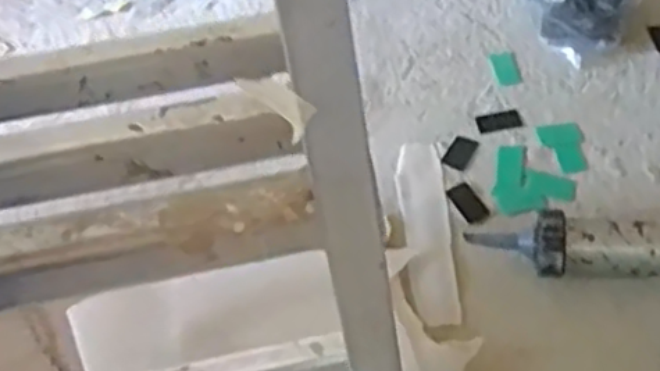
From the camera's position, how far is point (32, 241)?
1.198 feet

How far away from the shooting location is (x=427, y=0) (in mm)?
1105

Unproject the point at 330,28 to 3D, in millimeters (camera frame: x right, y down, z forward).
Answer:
(0, -53, 279)

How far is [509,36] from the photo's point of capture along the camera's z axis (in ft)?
3.464

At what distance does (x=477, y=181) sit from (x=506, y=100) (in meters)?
0.123

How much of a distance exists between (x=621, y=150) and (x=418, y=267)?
0.279 meters

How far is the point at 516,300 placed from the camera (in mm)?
870

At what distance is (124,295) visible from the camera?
895mm

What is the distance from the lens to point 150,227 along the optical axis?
1.190 feet

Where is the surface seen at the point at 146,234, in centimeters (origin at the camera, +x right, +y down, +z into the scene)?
(-7.5, 1.9, 36.3)

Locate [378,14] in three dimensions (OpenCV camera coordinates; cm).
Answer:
(6.5, -22.7, 110.0)

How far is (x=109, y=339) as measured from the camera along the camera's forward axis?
0.900 metres

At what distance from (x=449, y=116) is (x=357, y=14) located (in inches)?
8.01

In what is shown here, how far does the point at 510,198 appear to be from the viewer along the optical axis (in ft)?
3.058

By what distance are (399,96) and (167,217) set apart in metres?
0.692

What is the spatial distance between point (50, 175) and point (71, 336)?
52.7 centimetres

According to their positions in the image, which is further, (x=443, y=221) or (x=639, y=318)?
(x=443, y=221)

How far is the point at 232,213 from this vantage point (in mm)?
361

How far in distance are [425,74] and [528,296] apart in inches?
12.55
